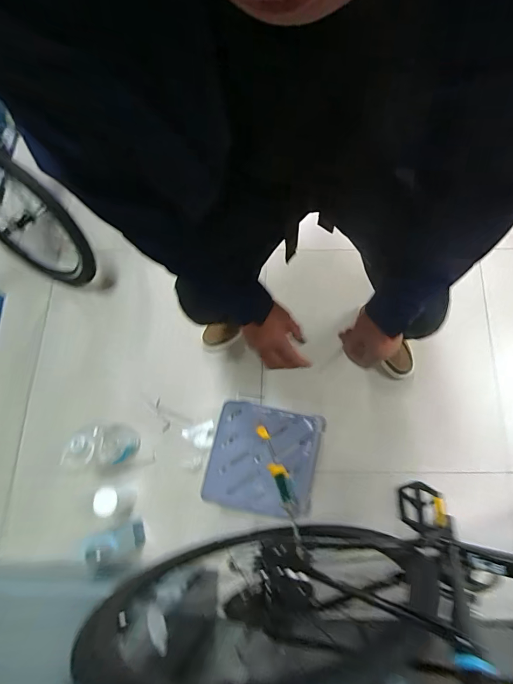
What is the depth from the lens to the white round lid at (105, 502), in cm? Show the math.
Opposite edges: (105, 486), (105, 518)
Real size parallel to the image plane ≈ 8.8 cm
Size in the image = 518 - 486 = 32 px
Focal length ≈ 360 px
Depth = focal length * real size / size in the image = 360 * 8.8 / 32 = 99.0 cm
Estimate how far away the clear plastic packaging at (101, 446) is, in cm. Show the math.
Opposite edges: (69, 441), (140, 449)
Real size parallel to the image plane ≈ 20.6 cm
Size in the image = sqrt((140 - 69)^2 + (449 - 441)^2) = 71 px
Depth = focal length * real size / size in the image = 360 * 20.6 / 71 = 104.5 cm
